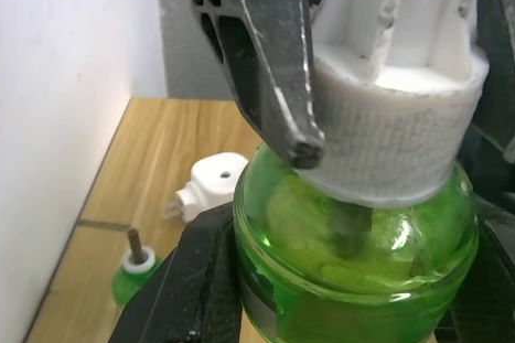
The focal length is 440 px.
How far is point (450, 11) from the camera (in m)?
0.05
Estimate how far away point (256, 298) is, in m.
0.07
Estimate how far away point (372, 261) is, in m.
0.06
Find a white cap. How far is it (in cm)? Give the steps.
Position in the image: (399, 76)
Opposite edges: (314, 49), (487, 66)
Apparent size = sqrt((487 - 314)**2 + (66 - 49)**2) = 174 px
Real size ~ 2.2 cm
Depth = focal length * real size / apparent size = 440 * 2.2 / 174 = 5.6 cm
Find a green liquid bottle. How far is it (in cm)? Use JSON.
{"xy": [351, 286], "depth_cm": 6.3}
